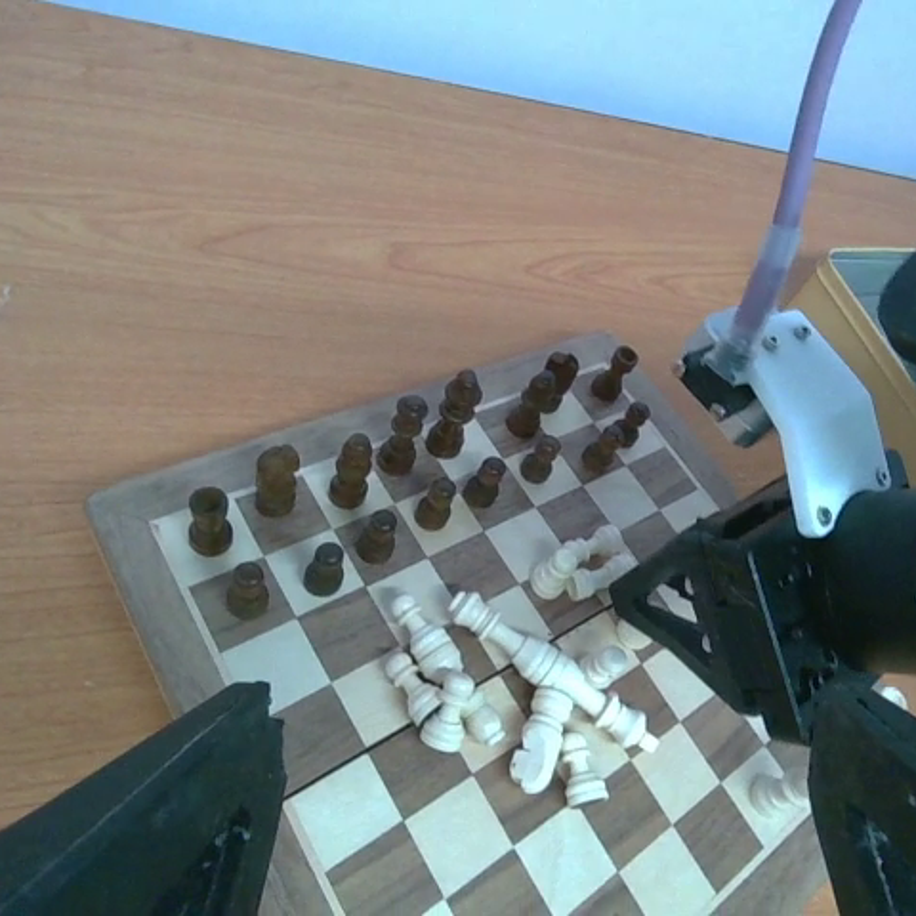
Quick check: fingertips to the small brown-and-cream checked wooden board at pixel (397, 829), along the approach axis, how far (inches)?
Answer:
4.5 in.
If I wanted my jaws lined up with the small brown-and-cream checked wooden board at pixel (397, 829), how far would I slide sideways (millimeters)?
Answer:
53 mm left.
